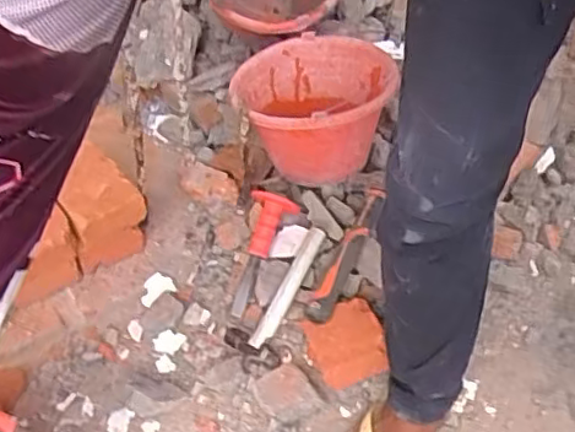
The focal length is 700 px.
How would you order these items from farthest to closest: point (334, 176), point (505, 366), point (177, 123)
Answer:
point (177, 123), point (334, 176), point (505, 366)

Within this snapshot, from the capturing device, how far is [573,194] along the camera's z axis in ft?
4.132

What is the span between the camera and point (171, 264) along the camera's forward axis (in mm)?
1076

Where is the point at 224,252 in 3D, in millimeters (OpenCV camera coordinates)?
(-99, 57, 1101)

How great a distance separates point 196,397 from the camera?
0.962 metres

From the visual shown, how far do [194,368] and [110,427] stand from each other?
5.43 inches

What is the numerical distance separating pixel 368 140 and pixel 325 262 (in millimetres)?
220

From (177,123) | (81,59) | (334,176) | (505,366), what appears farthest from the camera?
(177,123)

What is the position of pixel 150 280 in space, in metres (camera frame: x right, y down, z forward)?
(-0.208, 0.098, 1.058)

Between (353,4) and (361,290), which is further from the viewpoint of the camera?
(353,4)

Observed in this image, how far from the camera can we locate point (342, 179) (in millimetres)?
1130

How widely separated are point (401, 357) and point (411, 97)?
0.348 metres

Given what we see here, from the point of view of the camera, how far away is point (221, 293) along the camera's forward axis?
3.488 feet

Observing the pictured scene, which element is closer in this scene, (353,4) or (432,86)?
(432,86)

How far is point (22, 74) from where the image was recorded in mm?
347

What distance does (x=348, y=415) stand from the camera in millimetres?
953

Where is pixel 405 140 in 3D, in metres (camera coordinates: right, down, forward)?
(0.106, -0.068, 0.632)

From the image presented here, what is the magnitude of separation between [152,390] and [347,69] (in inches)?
23.93

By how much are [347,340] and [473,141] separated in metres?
0.426

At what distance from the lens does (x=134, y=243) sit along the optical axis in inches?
42.08

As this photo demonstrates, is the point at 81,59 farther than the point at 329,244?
No

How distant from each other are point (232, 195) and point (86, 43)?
0.802m

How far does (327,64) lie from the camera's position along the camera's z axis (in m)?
1.175
